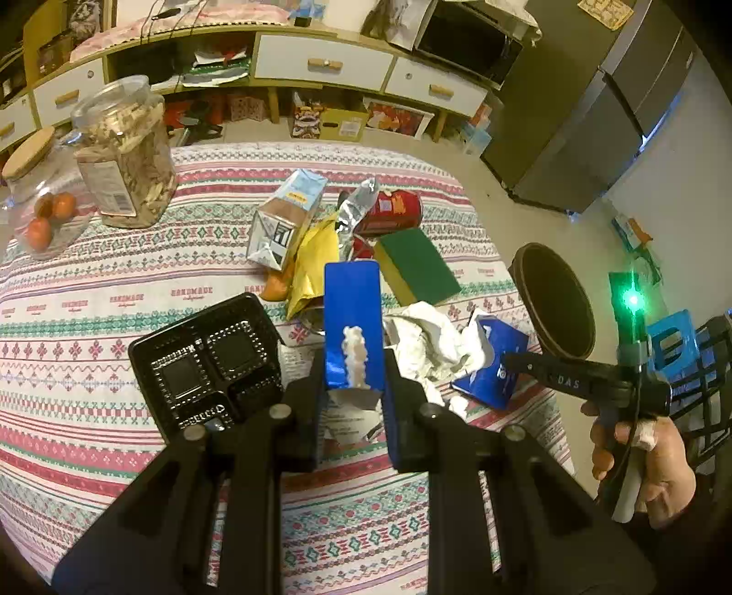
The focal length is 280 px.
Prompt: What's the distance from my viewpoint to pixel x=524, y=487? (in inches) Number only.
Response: 1.6

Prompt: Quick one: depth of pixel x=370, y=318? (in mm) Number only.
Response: 111

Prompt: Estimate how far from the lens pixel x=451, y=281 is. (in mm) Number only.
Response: 279

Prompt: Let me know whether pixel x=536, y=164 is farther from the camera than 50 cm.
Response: Yes.

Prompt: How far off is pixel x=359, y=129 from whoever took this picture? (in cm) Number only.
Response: 94.0

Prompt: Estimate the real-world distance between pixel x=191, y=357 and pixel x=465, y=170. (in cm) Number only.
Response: 127.9

